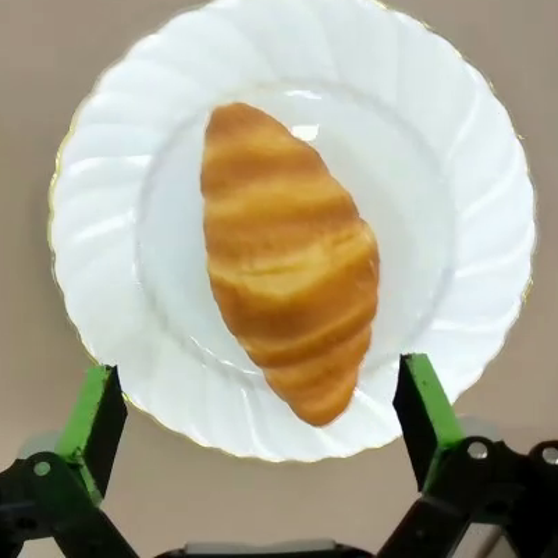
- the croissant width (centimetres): 6.8
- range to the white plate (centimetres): 20.0
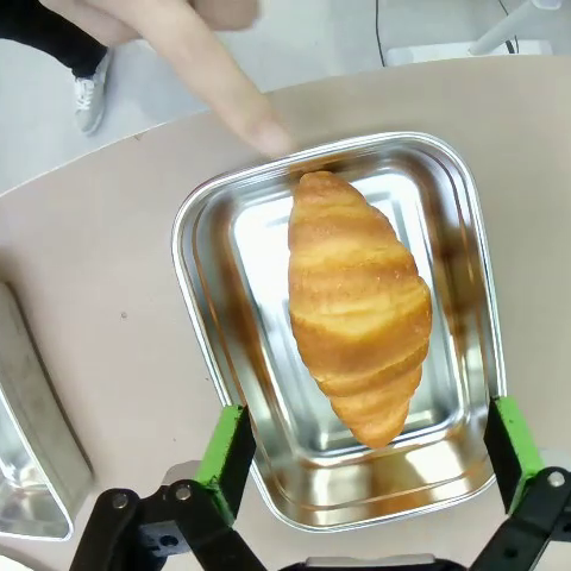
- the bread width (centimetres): 6.3
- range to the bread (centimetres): 18.1
